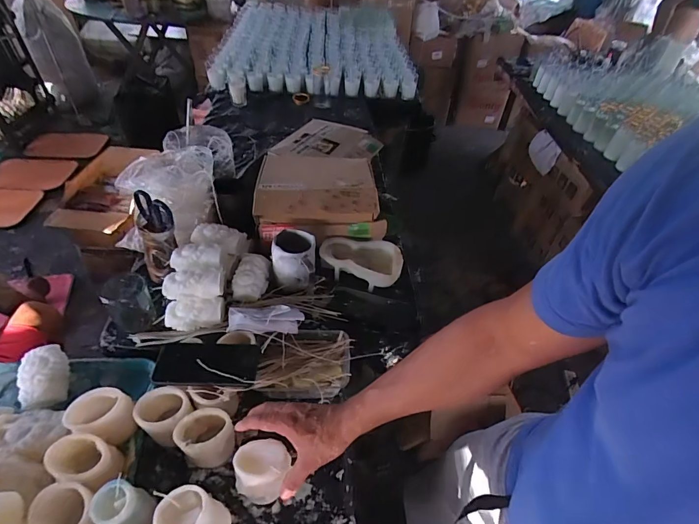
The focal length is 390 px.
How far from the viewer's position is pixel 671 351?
208 millimetres

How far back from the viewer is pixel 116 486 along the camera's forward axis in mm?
494

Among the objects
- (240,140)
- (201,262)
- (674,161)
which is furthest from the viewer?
(240,140)

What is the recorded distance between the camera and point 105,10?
2172 millimetres

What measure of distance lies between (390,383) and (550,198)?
1.621 metres

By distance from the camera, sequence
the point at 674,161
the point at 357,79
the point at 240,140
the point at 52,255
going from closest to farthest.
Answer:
the point at 674,161 → the point at 240,140 → the point at 357,79 → the point at 52,255

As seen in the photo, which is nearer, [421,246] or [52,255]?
[52,255]

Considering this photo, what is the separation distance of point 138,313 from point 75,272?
4.471ft

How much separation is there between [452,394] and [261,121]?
45.31 inches

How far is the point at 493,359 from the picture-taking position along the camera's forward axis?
1.414ft

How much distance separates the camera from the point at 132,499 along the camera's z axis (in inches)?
19.40

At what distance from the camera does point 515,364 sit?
0.420 m

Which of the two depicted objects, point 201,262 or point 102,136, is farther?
point 102,136

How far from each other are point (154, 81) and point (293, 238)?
7.121ft

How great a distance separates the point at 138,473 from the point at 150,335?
0.727ft

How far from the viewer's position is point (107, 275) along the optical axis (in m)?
1.609

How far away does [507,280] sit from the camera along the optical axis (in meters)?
1.891

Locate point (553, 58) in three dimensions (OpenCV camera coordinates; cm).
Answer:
(105.1, -104.5, 194.8)

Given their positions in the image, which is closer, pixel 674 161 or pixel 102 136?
pixel 674 161

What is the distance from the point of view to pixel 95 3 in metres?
2.174

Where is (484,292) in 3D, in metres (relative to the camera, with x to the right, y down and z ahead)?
(0.647, 0.147, 1.815)

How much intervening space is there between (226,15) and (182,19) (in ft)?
0.901

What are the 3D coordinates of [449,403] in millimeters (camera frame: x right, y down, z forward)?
(124, 175, 473)
